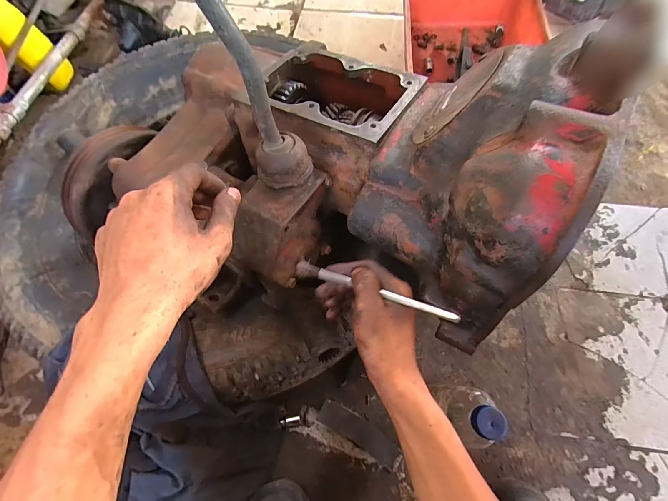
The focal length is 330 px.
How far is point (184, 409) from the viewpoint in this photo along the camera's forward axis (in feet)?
1.391

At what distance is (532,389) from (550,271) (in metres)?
0.467

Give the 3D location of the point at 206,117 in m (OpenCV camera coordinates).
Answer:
(-0.184, -0.192, 0.476)

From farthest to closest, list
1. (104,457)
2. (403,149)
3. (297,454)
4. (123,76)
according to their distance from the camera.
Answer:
(123,76), (297,454), (403,149), (104,457)

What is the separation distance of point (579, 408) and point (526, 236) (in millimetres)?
515

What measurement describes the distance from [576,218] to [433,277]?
0.161 metres

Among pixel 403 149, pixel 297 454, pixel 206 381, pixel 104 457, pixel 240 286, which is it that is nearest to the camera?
pixel 104 457

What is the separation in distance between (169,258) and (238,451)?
1.368ft

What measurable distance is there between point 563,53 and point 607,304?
0.537 metres

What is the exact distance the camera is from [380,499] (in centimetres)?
50.8

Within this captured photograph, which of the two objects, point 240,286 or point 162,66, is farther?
point 162,66

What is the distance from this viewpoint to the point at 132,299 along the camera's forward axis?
0.199 meters

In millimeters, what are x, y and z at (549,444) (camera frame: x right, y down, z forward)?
(343, 309, 526)

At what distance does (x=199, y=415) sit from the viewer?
0.435 m

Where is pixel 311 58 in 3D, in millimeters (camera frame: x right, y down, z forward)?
(-32, -271, 468)

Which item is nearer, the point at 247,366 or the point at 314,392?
the point at 247,366

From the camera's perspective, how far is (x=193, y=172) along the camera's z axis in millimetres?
254

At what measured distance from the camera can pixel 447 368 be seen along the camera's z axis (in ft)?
1.894

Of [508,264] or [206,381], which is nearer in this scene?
[508,264]

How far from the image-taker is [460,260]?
266mm

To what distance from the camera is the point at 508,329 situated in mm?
595

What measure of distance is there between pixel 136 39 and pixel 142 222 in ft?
3.072

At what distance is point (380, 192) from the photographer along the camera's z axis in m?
0.365
